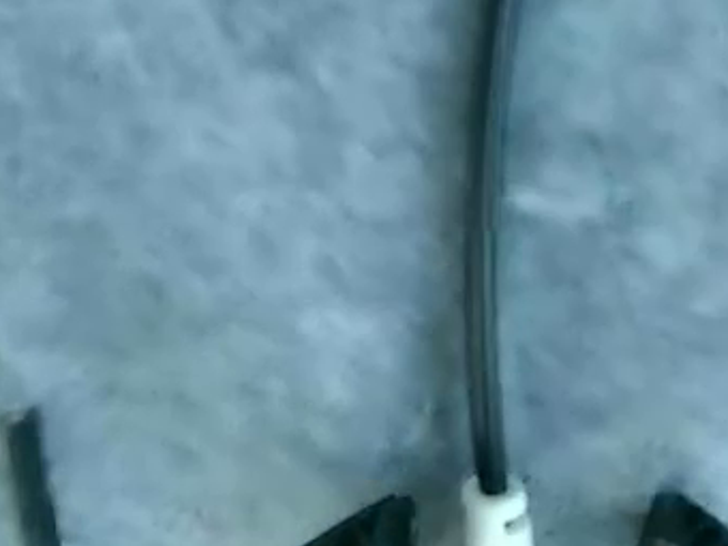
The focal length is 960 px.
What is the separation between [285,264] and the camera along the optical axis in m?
0.116

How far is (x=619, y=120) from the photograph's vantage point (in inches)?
4.07

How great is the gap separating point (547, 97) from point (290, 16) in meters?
0.028

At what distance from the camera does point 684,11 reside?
0.098 m

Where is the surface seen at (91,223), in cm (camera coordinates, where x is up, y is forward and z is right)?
(0.5, 11.7, -3.1)

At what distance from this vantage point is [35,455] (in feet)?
0.424

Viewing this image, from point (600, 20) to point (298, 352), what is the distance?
52 mm

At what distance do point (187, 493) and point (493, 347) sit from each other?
4.6cm

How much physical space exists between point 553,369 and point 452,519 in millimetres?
26

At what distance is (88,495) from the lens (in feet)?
0.431

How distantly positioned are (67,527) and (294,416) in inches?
1.42

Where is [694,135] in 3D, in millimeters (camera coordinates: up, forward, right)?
(15, 103, 36)

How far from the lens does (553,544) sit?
0.124 m

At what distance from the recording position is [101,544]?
134 mm

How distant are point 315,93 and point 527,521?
58 mm

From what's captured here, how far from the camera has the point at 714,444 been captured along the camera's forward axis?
0.116 meters

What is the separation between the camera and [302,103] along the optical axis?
0.356ft

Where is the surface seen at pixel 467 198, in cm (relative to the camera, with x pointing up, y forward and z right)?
(0.8, 10.9, 1.2)
